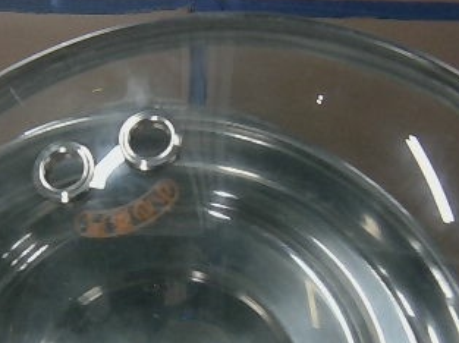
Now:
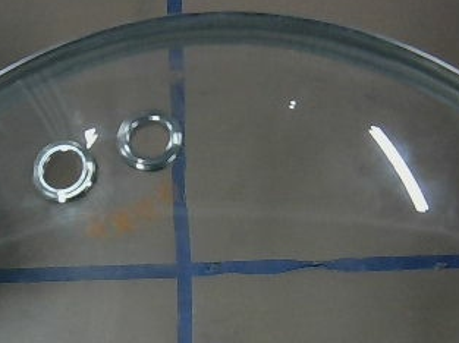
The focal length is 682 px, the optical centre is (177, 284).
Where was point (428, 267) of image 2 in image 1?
out of view
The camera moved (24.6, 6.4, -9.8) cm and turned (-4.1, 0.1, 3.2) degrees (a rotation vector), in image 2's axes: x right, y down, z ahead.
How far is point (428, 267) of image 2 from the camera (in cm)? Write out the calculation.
Same point in image 1: out of view, so can't triangulate
Estimated depth ≈ 46.5 cm
